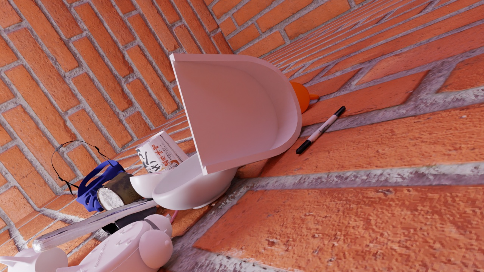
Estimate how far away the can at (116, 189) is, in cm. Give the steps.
Opposite edges: (98, 200), (132, 186)
Real size across the line of sight ≈ 9.4 cm
Size in the image = √((132 − 98)² + (200 − 186)²) = 37 px
Focal length ≈ 350 px
Depth = focal length × real size / size in the image = 350 × 9.4 / 37 = 88.9 cm
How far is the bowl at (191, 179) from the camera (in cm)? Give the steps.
Opposite edges: (174, 210), (235, 167)
Real size across the line of sight ≈ 13.5 cm
Size in the image = √((235 − 174)² + (210 − 167)²) = 75 px
Depth = focal length × real size / size in the image = 350 × 13.5 / 75 = 63.0 cm
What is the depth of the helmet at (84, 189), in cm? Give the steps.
Opposite edges: (60, 144), (104, 209)
Real size across the line of sight ≈ 22.2 cm
Size in the image = √((104 − 60)² + (209 − 144)²) = 78 px
Depth = focal length × real size / size in the image = 350 × 22.2 / 78 = 99.6 cm
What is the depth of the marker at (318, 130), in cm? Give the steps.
Opposite edges: (296, 153), (345, 107)
Real size across the line of sight ≈ 11.9 cm
Size in the image = √((345 − 296)² + (153 − 107)²) = 67 px
Depth = focal length × real size / size in the image = 350 × 11.9 / 67 = 62.2 cm
